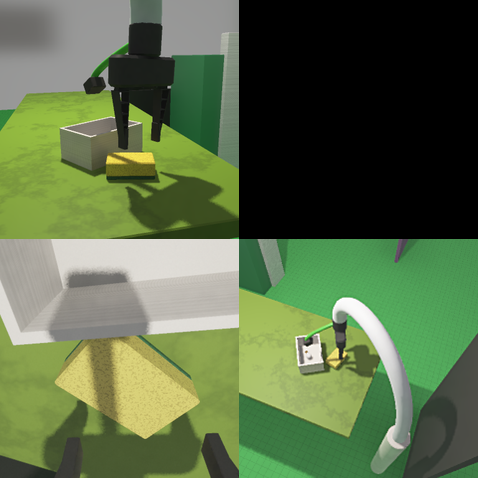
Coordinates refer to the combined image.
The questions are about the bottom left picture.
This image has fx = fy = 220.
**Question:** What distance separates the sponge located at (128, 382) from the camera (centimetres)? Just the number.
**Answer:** 14.3

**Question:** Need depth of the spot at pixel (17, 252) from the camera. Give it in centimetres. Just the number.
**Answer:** 8.8

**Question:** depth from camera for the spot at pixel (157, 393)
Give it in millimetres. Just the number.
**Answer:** 147

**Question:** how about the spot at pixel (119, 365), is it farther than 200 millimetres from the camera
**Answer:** no

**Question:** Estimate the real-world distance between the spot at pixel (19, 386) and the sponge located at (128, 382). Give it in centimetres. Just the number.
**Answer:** 10.6

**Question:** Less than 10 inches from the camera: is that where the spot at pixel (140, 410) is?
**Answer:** yes

